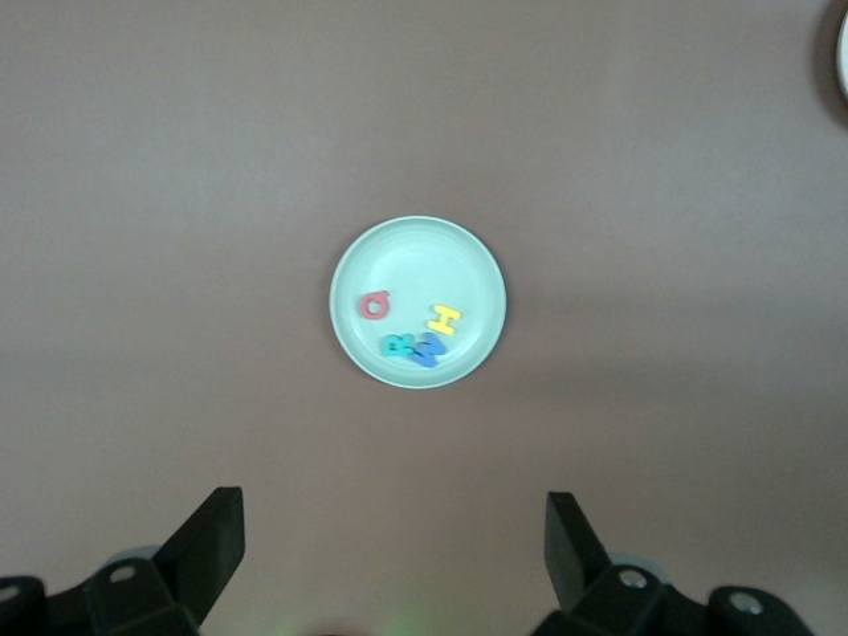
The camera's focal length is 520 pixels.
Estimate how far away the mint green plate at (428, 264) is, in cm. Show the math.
Real size ≈ 20.1 cm
Opposite edges: (330, 302), (505, 302)
Apparent size = 505 - 330 = 175 px
Distance from the camera = focal length * real size / apparent size = 520 * 20.1 / 175 = 59.7 cm
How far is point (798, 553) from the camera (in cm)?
69.7
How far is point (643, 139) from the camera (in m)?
0.59
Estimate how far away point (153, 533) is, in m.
0.65
